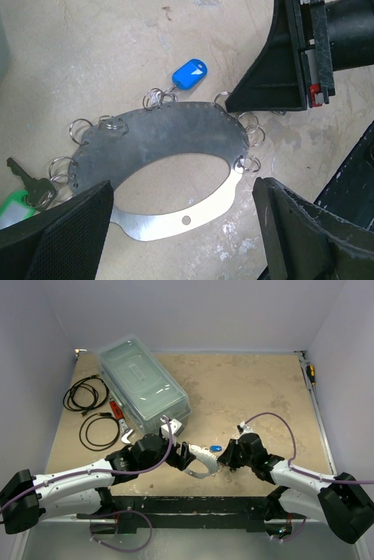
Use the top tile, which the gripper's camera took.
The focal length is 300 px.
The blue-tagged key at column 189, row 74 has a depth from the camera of two hundred ninety-nine millimetres.
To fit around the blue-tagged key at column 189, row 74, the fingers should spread twenty-three millimetres.
